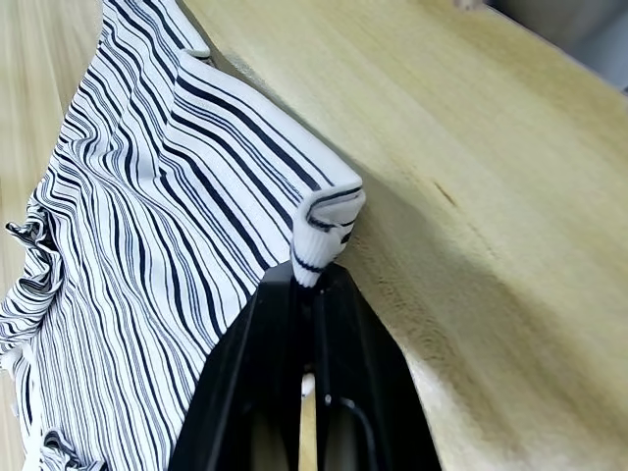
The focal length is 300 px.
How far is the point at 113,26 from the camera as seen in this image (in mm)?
209

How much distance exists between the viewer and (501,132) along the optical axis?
83 mm

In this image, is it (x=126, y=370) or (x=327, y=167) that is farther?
(x=126, y=370)

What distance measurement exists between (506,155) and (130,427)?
8.71 inches

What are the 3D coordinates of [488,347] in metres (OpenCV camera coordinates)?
(0.047, 0.026, 0.081)

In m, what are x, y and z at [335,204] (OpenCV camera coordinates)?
(0.006, -0.015, 0.092)

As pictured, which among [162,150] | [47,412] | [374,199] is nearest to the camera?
[374,199]

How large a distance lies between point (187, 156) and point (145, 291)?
7.6cm

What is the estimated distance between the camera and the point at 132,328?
0.556ft

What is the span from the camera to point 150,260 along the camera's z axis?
15.8 centimetres

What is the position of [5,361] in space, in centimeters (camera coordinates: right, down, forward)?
(-34.3, 12.1, 32.0)

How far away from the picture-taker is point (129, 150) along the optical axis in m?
0.178

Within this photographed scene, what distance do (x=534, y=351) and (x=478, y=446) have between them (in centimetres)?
3.0

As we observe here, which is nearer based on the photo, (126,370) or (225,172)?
(225,172)

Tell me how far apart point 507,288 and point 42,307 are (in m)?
0.335

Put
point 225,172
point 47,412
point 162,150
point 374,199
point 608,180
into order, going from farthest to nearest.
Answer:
point 47,412 > point 162,150 > point 225,172 > point 374,199 > point 608,180

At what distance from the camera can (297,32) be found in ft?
0.419

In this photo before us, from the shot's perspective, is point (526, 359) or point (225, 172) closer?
point (526, 359)

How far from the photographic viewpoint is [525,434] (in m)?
0.075

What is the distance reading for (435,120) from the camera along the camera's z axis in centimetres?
9.3

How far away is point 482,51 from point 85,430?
0.302 meters

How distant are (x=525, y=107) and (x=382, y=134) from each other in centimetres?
4.0

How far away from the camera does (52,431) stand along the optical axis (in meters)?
0.241
